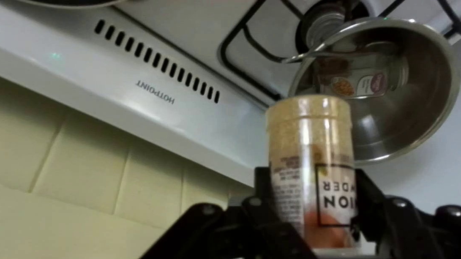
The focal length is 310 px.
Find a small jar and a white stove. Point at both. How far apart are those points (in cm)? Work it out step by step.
Small jar: at (309, 118), depth ≈ 14.7 cm
White stove: at (132, 60), depth ≈ 34.0 cm
Gap across the image ≈ 17.9 cm
Depth gap = 34.0 − 14.7 = 19.3 cm
Total distance = √(gap across the image² + depth gap²) = √(17.9² + 19.3²) = 26.3 cm
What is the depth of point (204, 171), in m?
0.471
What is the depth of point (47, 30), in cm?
29.4
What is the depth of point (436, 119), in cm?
34.7
